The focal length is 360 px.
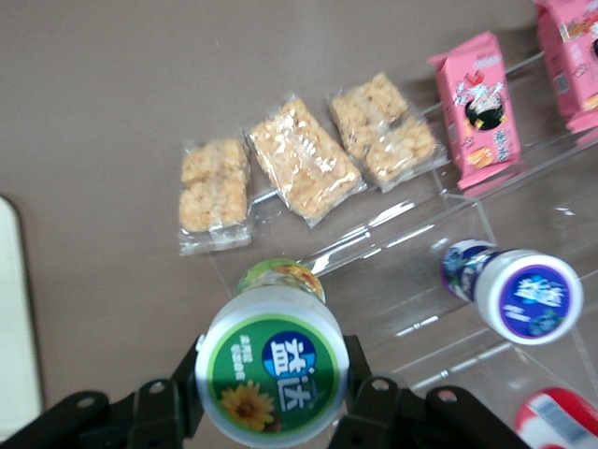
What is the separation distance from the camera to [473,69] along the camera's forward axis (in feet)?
0.972

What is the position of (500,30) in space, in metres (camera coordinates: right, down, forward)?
(0.199, -0.196, 0.359)

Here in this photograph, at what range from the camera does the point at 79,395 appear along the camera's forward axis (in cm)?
10.0

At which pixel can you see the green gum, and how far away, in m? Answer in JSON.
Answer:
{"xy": [271, 369], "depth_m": 0.123}

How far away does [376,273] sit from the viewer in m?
0.377

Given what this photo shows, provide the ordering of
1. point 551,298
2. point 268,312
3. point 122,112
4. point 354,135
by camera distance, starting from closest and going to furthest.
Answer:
1. point 268,312
2. point 551,298
3. point 354,135
4. point 122,112

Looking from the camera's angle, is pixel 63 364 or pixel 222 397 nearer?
pixel 222 397

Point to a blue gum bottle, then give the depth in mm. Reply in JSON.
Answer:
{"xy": [524, 295], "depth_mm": 207}

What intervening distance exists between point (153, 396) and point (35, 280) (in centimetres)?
36.8

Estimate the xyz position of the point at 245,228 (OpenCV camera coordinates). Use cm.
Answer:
(-5.1, 0.3, 32.0)

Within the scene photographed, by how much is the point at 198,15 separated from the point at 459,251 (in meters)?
0.332

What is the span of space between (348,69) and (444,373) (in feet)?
1.103

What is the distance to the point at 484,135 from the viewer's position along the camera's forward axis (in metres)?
0.301

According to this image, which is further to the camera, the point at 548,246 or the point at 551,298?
the point at 548,246

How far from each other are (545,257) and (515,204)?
19.1cm

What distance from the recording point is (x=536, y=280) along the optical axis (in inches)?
8.13

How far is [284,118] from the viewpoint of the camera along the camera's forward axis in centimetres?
33.8

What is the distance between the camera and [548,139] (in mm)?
366

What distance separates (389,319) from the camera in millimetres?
382
